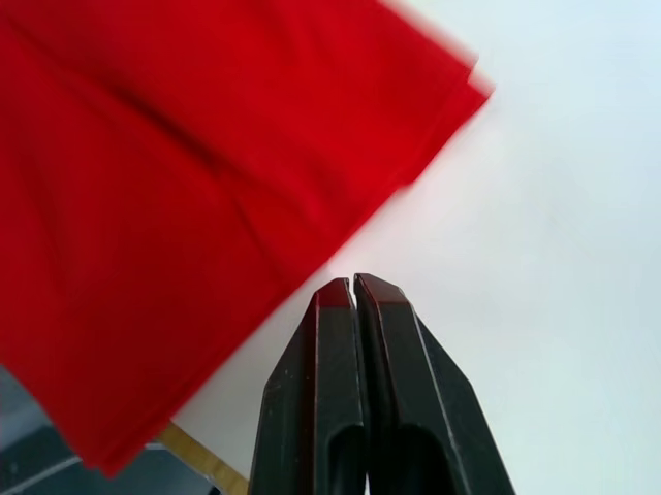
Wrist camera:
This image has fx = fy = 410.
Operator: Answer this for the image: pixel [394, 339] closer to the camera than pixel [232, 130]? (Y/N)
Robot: Y.
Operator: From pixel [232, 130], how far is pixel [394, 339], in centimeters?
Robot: Pixel [394, 339] lies at a distance from pixel [232, 130] of about 8.0 cm.
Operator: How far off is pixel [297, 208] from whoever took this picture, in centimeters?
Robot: The depth of pixel [297, 208] is 11.1 cm.
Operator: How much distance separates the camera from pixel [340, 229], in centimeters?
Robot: From where the picture was taken, pixel [340, 229] is about 11.0 cm away.
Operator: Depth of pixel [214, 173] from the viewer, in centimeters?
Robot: Relative to the camera, pixel [214, 173] sits at a depth of 11.5 cm.
